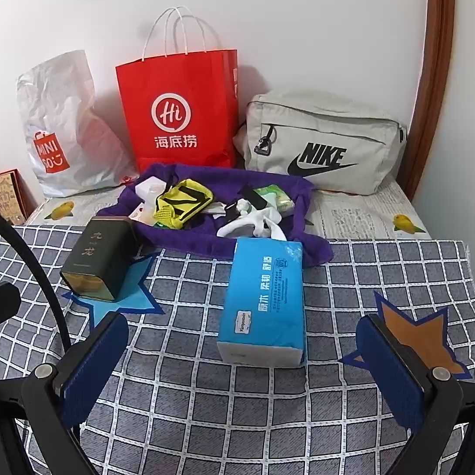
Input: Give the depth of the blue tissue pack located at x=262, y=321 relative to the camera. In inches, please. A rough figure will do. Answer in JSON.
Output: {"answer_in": 10}
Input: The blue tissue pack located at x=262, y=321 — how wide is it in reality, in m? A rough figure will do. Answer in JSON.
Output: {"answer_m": 0.09}
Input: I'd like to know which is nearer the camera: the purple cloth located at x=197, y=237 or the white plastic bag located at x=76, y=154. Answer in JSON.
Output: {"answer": "purple cloth"}
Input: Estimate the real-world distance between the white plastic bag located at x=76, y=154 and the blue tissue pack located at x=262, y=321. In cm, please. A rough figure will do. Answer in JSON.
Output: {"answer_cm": 49}
